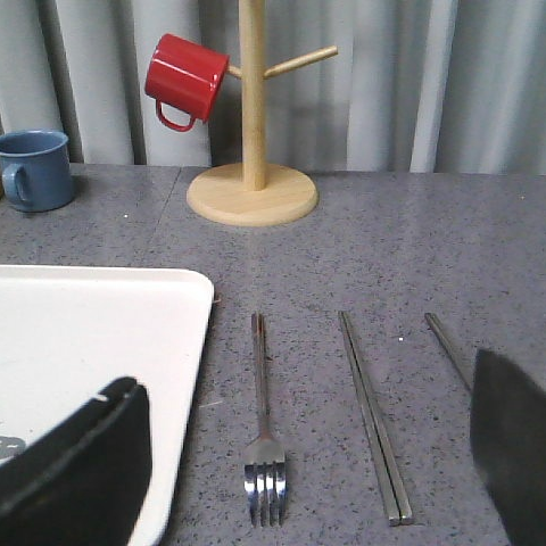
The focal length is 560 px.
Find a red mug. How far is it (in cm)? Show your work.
Location: (187, 71)
Edges: (148, 72), (215, 98)
Size in pixels = √((215 - 148)² + (98 - 72)²) = 72 px
Actual size ≈ 6.8 cm
Depth = focal length × actual size / size in pixels = 560 × 6.8 / 72 = 52.9 cm
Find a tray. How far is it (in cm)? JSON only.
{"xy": [38, 336], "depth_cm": 42.8}
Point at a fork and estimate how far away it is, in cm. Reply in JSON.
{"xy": [265, 472], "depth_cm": 33.3}
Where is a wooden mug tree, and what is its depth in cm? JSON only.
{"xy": [253, 192], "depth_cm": 63.0}
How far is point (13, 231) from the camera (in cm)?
56.0
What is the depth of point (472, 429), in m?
0.120
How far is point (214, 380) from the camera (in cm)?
39.8
